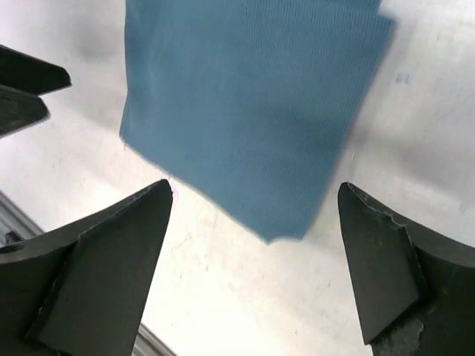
Euclidean distance to the blue cloth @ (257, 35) from fingertips = 0.12 meters.
